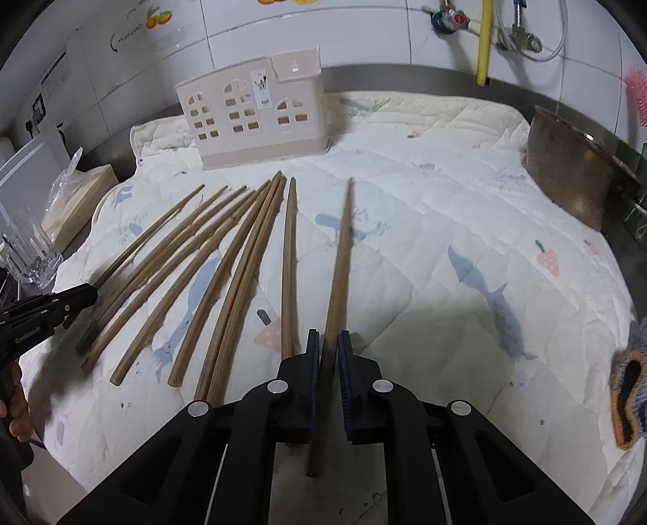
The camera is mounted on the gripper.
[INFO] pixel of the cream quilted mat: column 451, row 224
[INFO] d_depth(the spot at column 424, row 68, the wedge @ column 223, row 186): Not in the image
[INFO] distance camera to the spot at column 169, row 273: 18.8 cm
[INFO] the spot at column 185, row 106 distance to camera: 26.3 cm
